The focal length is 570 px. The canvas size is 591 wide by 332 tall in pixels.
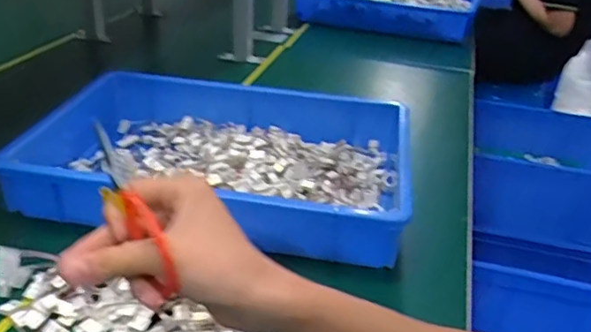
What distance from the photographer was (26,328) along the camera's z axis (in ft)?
1.597

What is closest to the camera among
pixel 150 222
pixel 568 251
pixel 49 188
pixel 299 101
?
pixel 150 222

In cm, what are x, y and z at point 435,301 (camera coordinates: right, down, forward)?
(15.4, 14.8, 62.2)

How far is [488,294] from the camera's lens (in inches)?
43.79

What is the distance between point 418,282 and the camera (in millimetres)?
624

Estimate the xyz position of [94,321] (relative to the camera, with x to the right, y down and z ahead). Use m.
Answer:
(-0.172, 0.133, 0.484)

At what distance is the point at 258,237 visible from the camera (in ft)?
1.916

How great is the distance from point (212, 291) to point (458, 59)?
1004 millimetres

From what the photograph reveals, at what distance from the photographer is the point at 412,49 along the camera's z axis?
1.305m

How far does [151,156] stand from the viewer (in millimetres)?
736

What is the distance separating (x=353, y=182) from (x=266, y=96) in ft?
0.652

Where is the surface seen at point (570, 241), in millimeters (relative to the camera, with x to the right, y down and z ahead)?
(769, 212, 1597)

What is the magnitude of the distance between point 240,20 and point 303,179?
53.9 cm

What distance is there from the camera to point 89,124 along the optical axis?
0.770 m

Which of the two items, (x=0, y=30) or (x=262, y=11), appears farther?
(x=262, y=11)

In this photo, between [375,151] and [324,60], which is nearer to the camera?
[375,151]

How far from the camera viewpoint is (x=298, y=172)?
0.680 meters

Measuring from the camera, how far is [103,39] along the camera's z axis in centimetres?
121.6

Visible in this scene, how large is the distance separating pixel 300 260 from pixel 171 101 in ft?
1.157

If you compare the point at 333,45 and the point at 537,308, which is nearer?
the point at 537,308

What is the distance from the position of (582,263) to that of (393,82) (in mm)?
874

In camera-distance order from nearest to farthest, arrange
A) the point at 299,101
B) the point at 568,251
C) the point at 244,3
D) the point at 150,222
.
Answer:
the point at 150,222 < the point at 299,101 < the point at 244,3 < the point at 568,251

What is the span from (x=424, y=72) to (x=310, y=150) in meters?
0.550
